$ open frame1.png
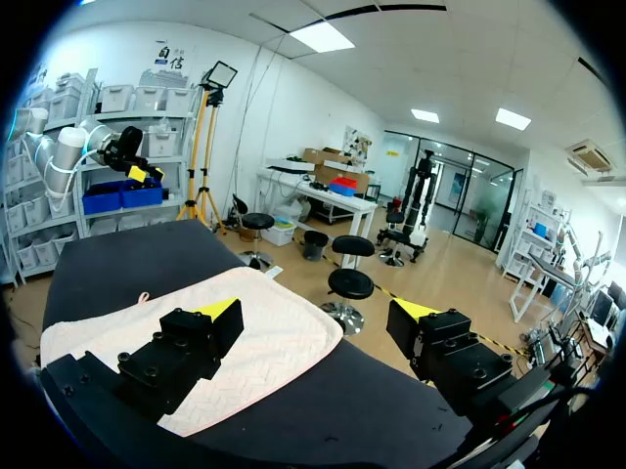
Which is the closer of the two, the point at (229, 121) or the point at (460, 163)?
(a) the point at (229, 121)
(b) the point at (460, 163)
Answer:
a
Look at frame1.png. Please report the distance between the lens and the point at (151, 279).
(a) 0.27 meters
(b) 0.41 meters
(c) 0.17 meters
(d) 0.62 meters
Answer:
b
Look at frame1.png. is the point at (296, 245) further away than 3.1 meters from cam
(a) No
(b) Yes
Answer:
a
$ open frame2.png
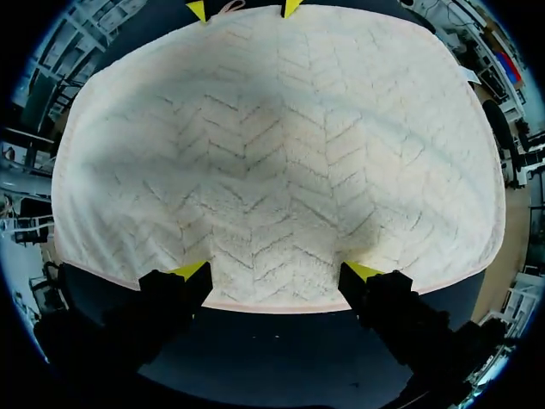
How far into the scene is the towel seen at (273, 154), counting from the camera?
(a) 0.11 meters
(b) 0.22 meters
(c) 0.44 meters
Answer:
a
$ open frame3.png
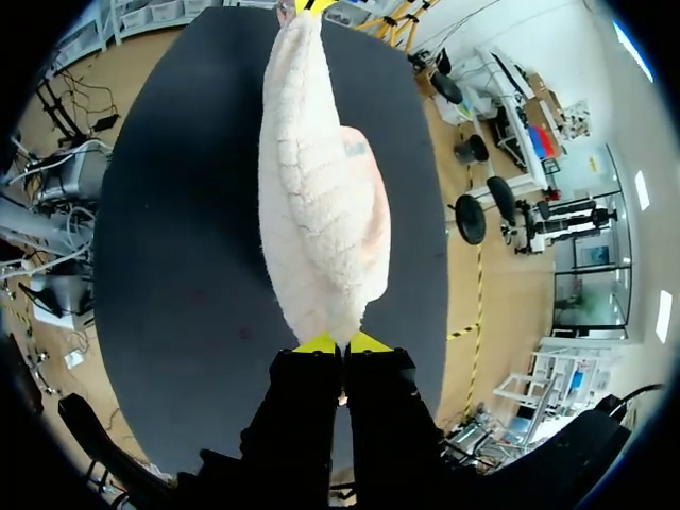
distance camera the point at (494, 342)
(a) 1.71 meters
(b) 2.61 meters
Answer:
a
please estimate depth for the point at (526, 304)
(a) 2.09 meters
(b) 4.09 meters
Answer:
a
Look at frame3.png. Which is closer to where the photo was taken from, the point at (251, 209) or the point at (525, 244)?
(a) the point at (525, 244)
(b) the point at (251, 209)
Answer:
b
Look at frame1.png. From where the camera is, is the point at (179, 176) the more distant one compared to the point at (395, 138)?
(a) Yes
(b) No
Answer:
b
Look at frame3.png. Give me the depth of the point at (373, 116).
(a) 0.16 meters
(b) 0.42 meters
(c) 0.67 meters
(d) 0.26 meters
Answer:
b
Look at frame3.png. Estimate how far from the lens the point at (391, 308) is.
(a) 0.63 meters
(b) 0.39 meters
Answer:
b
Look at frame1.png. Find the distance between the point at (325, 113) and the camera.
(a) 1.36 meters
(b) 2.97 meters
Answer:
b
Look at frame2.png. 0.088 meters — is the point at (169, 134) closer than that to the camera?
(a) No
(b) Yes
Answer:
a
